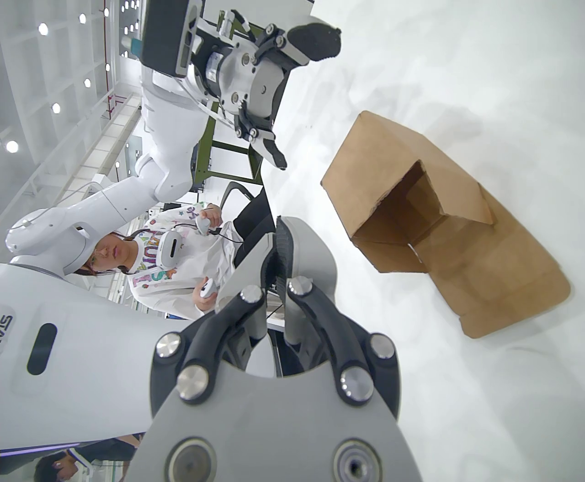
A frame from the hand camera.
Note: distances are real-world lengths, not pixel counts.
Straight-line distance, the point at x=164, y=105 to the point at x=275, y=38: 22 cm.
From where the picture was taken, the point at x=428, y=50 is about 21 cm away.
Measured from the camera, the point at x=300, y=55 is 20 cm away.
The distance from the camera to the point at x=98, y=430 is 30 cm.
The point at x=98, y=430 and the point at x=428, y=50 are 67 cm apart.
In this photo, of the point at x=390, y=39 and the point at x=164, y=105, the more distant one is the point at x=164, y=105.
